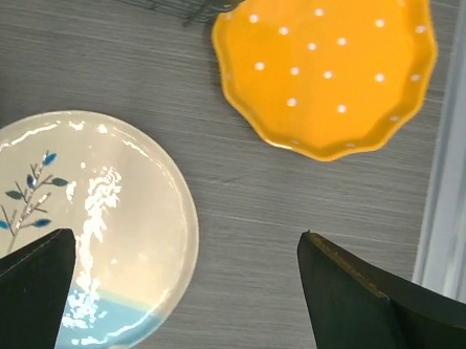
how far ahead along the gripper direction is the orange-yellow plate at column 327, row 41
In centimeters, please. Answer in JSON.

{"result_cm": 24.7}

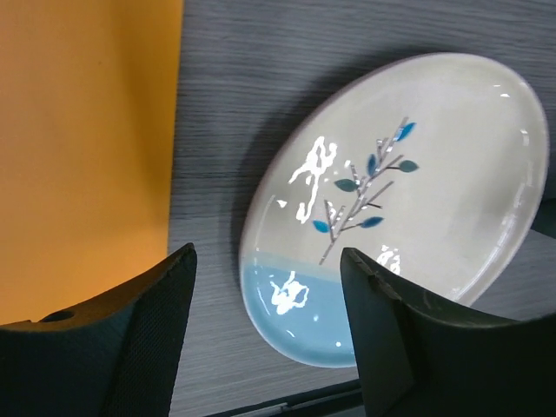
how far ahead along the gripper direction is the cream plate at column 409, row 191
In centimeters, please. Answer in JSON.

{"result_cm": 5.2}

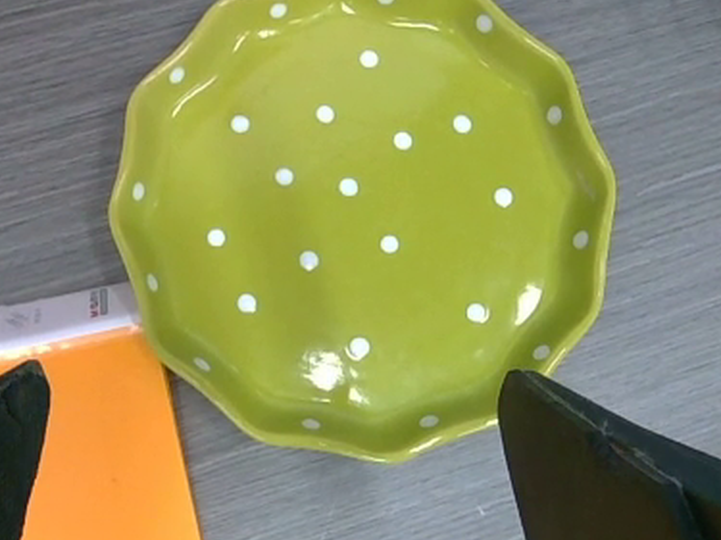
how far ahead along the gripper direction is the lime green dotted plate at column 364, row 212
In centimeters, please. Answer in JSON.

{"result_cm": 13.8}

